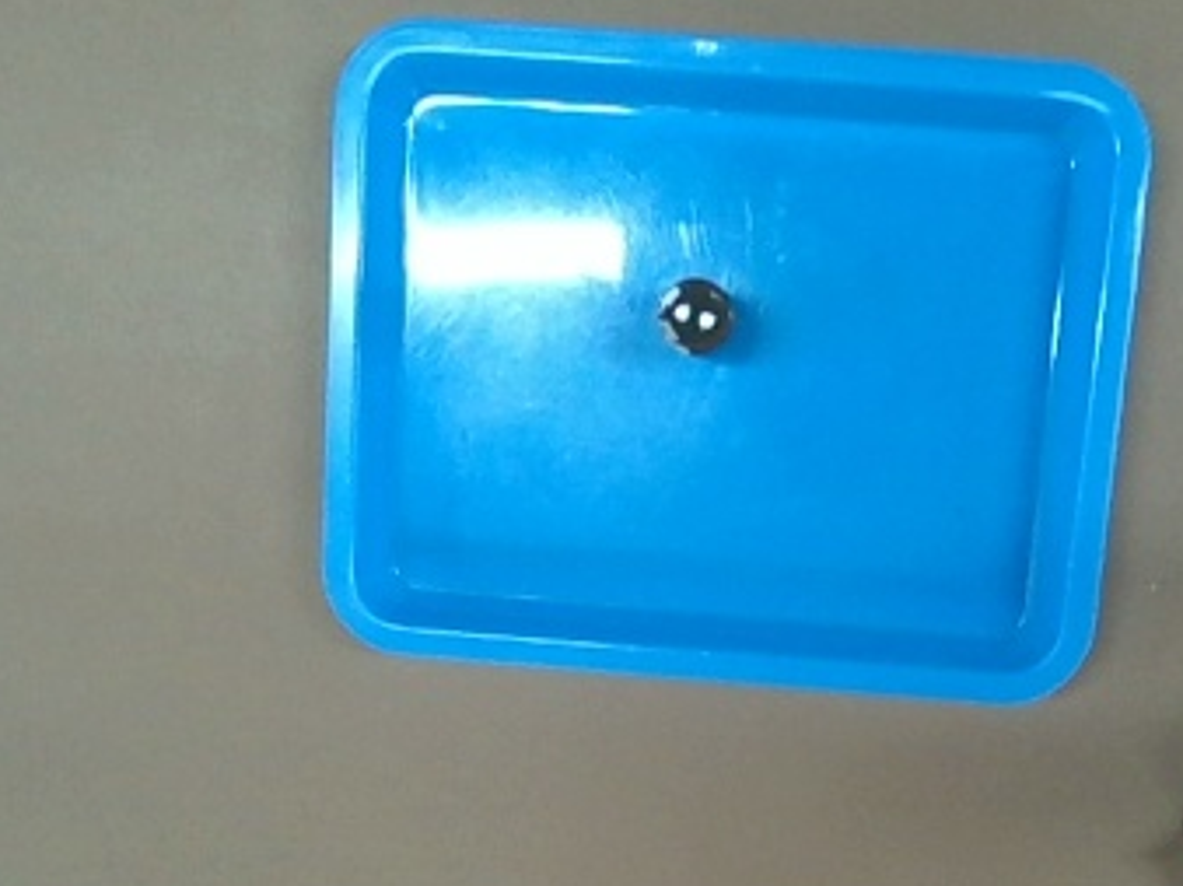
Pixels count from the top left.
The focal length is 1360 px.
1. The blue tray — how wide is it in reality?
33.6 cm
